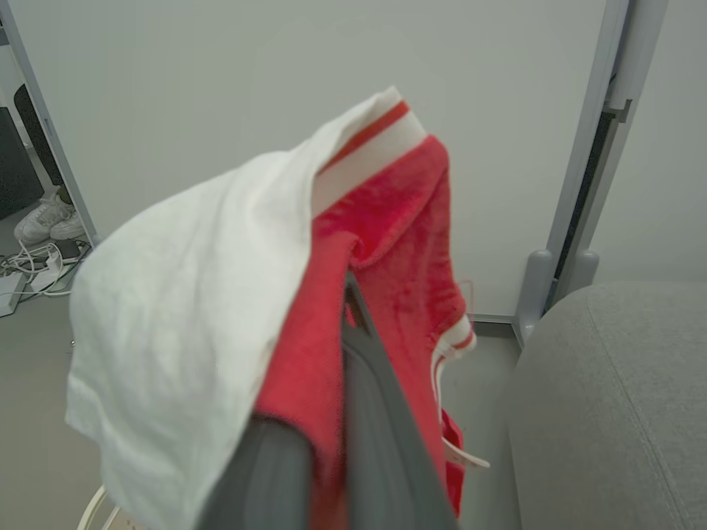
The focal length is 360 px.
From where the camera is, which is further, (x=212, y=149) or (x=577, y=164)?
(x=212, y=149)

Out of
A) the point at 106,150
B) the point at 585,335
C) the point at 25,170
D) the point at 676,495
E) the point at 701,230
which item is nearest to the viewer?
the point at 676,495

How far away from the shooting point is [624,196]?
611mm

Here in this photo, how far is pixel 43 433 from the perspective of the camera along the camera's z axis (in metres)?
0.630

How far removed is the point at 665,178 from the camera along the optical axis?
584 mm

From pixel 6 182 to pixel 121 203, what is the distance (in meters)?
1.400

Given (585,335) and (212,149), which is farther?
(212,149)

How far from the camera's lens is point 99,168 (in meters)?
0.706

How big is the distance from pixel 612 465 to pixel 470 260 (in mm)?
470

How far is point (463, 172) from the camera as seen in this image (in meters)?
0.622

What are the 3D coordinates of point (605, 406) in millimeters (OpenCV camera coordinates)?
(212, 119, 308)

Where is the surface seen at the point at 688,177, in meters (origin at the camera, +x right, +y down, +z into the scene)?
(0.532, -0.140, 0.577)

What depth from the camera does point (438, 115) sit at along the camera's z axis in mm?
579

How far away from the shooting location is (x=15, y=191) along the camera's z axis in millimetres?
1585

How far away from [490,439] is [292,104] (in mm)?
662

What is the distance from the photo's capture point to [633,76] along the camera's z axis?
0.518 m

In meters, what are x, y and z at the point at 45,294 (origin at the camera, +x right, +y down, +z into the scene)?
(-0.934, 0.088, 1.010)

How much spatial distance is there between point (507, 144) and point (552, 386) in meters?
0.384

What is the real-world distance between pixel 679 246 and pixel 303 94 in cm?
70.5

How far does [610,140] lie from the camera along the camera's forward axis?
0.569 meters

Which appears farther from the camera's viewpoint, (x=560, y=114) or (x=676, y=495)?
(x=560, y=114)

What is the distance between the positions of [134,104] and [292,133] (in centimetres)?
30.3

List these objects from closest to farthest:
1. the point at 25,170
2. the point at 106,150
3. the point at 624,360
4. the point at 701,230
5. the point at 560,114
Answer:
the point at 624,360
the point at 560,114
the point at 701,230
the point at 106,150
the point at 25,170
